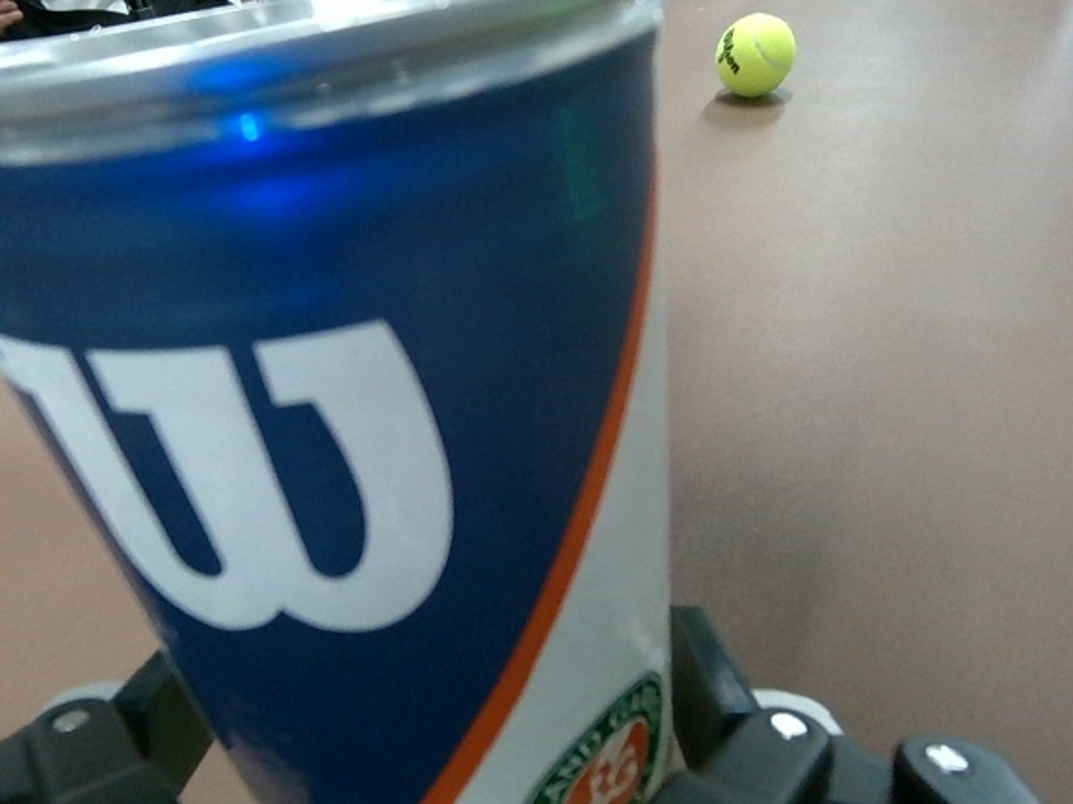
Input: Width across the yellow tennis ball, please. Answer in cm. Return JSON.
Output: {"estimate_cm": 6.8}
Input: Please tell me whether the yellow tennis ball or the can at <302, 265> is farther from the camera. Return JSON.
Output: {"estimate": "yellow tennis ball"}
